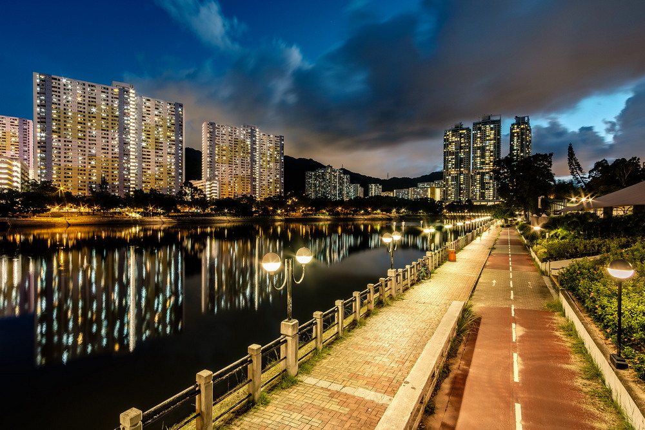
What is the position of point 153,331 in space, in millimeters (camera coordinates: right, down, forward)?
(-8906, 6130, 17422)

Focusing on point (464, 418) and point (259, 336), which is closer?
point (464, 418)

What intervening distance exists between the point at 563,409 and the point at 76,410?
13.5m

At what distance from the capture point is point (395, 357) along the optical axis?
8875 millimetres

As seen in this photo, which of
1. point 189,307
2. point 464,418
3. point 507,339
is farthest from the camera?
point 189,307

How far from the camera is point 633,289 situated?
1006cm

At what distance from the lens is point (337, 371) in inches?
320

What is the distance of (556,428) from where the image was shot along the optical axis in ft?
20.2

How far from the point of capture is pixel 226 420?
20.4ft

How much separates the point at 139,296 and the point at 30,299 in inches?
277

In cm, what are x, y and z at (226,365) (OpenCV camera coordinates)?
(-398, 620, 1362)

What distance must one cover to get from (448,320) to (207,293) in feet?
67.5

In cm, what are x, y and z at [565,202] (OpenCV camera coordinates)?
(4273, -226, 5791)

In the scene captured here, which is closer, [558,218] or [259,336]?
[259,336]

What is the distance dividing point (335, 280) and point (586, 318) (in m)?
21.1

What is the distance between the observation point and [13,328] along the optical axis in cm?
1755

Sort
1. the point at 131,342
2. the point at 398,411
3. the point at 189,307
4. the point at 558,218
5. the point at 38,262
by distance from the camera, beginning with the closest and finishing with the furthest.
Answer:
the point at 398,411 < the point at 131,342 < the point at 189,307 < the point at 558,218 < the point at 38,262

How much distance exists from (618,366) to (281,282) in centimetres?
2435

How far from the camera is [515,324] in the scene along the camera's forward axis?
38.8ft

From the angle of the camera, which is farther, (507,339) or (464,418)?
(507,339)

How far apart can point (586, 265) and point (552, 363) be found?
6972 millimetres

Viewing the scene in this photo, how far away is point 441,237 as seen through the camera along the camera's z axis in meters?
68.9

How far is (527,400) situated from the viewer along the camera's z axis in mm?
7062
